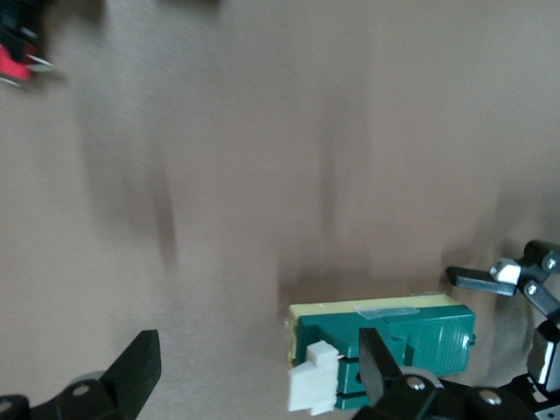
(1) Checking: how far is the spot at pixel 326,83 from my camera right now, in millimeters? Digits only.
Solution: 194
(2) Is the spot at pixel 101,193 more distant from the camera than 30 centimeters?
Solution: no
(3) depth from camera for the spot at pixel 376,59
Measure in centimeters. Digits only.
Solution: 19.9
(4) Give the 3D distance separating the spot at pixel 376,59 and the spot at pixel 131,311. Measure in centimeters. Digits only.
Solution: 20.4
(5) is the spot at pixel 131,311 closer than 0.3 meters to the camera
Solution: yes
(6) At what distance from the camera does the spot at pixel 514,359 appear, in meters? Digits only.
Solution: 0.282
